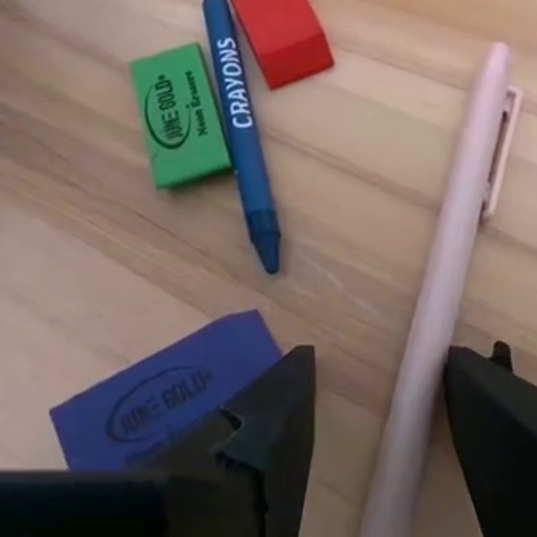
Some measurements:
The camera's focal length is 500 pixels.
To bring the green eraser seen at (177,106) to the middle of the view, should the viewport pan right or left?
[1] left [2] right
1
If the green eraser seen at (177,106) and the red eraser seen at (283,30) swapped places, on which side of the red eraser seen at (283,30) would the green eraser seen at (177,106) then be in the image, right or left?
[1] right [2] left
1
